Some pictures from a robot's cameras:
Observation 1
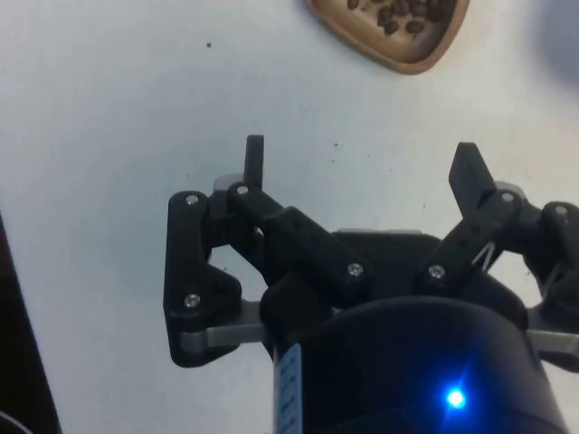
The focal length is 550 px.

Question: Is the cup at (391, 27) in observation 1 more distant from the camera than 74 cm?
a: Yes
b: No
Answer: b: No

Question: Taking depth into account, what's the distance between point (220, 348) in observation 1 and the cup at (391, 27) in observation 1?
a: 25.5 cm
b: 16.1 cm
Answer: a: 25.5 cm

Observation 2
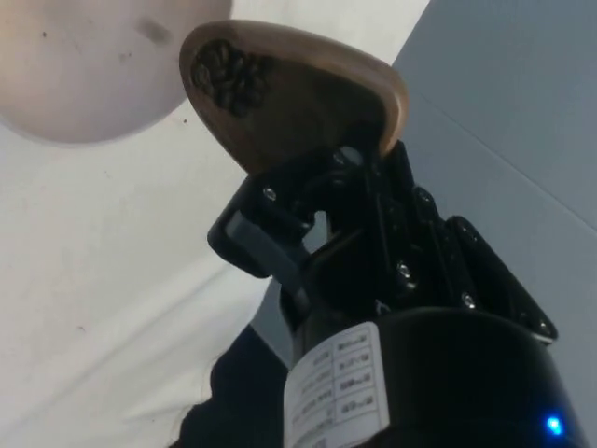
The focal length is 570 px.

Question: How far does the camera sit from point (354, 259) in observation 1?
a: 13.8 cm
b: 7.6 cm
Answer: a: 13.8 cm

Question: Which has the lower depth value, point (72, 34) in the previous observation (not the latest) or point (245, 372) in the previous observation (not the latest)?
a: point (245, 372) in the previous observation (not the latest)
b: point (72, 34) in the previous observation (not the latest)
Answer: b: point (72, 34) in the previous observation (not the latest)

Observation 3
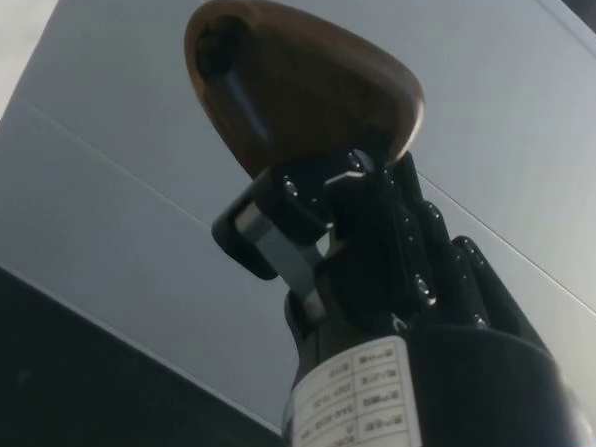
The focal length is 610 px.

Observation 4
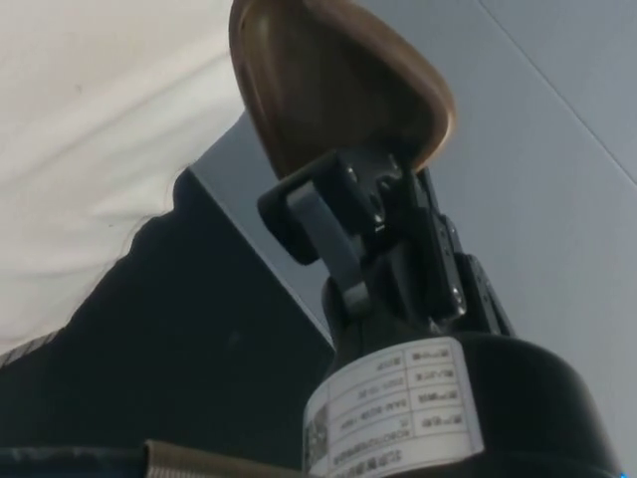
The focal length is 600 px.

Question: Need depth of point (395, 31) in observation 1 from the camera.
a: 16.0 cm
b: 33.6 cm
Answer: b: 33.6 cm

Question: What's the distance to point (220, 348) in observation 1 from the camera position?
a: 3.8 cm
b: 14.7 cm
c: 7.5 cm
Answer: b: 14.7 cm

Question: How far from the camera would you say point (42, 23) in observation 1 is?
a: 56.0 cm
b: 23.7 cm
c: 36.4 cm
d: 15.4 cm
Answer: c: 36.4 cm

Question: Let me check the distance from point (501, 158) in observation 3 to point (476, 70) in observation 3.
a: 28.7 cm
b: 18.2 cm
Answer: b: 18.2 cm

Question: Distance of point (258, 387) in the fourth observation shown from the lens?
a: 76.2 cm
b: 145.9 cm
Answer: b: 145.9 cm

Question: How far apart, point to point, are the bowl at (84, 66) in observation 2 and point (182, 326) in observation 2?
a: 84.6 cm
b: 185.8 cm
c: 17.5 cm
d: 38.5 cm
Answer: d: 38.5 cm

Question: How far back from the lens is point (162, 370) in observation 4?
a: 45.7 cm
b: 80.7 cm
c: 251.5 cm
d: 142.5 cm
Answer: d: 142.5 cm

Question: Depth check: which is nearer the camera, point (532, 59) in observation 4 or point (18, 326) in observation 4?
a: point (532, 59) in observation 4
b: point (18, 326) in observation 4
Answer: b: point (18, 326) in observation 4

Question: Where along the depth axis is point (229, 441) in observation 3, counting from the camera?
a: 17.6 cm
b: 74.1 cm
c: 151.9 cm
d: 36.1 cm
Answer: c: 151.9 cm

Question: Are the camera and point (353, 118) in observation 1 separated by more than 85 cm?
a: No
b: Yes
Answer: a: No

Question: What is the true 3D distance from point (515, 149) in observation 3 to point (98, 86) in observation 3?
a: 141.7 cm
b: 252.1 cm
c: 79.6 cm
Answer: c: 79.6 cm

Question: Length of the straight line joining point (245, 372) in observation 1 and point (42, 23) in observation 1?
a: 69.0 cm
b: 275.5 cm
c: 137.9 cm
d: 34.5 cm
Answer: d: 34.5 cm

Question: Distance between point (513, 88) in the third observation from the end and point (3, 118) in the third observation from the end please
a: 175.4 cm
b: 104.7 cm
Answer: b: 104.7 cm

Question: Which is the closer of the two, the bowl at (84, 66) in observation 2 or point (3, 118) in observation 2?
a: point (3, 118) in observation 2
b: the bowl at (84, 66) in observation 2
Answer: a: point (3, 118) in observation 2

